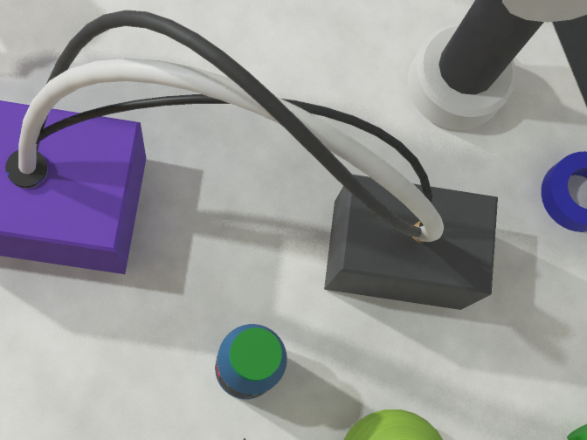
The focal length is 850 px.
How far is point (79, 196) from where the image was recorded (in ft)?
1.735

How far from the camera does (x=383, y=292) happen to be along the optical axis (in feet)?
1.942

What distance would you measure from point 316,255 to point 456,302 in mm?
103

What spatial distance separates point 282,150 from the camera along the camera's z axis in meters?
0.632

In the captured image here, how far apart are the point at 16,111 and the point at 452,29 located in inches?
12.46

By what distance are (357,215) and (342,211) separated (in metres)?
0.020

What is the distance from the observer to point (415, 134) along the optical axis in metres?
0.648

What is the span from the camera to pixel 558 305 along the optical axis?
62.6 cm

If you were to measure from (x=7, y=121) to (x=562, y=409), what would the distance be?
42.4 cm

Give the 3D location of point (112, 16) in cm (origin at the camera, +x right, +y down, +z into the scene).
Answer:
(-7.5, -8.4, 34.9)

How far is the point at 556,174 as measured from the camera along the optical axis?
0.631 meters

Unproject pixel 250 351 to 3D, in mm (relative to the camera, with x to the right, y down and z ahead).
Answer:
(-25, 76, 494)

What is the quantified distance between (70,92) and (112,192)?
12.9cm

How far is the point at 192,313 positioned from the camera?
0.594 metres

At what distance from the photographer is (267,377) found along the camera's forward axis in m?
0.506

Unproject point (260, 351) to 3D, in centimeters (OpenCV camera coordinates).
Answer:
(-1.9, 7.6, 49.4)

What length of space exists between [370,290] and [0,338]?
255mm

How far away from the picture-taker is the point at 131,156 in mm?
540
